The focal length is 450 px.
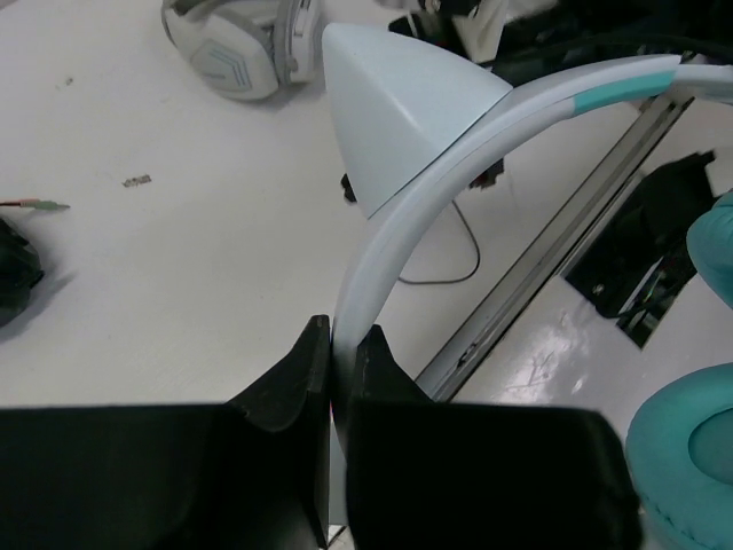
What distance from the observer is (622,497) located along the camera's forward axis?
3.1 centimetres

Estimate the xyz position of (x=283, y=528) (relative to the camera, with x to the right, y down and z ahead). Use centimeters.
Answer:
(-1.2, 3.7, 6.5)

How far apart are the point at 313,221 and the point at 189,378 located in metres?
0.216

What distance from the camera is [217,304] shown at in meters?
0.483

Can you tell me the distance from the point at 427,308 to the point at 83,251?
0.383 m

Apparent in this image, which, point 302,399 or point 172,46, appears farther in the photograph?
point 172,46

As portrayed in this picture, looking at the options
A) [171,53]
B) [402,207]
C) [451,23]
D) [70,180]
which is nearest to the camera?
[402,207]

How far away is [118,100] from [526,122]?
1.921ft

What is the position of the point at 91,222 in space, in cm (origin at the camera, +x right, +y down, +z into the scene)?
(-30.6, -6.2, 49.5)

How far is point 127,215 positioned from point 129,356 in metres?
0.159

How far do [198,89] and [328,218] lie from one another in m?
0.238

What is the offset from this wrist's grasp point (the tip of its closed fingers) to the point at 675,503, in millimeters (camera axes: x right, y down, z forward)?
(110, 59, 0)

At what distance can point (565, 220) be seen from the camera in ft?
1.841

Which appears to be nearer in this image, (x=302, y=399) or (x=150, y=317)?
(x=302, y=399)

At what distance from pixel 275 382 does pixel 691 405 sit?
0.156 meters

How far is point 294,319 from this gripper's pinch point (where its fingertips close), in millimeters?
346

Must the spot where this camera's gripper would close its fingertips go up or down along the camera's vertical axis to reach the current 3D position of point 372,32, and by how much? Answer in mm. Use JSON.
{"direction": "up", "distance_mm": 81}

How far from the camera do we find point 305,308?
49.1 centimetres

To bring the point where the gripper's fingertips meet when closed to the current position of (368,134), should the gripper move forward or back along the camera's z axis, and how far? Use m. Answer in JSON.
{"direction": "back", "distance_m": 0.034}

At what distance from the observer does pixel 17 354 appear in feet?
1.463

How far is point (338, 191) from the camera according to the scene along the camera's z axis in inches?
21.19

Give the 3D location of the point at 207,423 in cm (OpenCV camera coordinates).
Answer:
(-1.3, 1.2, 3.7)

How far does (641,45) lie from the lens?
0.210 m

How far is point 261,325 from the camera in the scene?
481 millimetres

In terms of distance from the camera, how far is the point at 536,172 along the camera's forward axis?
57.7 centimetres

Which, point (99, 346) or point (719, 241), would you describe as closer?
point (719, 241)

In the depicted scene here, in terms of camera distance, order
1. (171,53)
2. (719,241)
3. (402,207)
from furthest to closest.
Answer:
(171,53) > (719,241) > (402,207)
